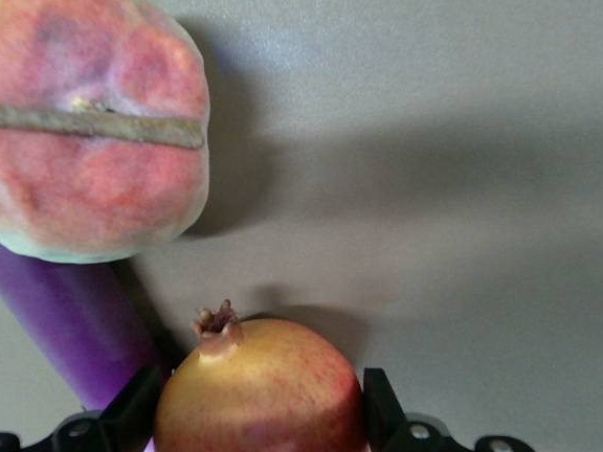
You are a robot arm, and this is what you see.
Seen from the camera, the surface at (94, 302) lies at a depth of 5.7 inches.
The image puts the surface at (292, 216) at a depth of 6.2 inches.
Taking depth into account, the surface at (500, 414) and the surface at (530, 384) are 0.7 inches apart.
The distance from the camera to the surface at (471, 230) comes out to 5.8 inches.
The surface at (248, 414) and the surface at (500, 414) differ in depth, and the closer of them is the surface at (248, 414).
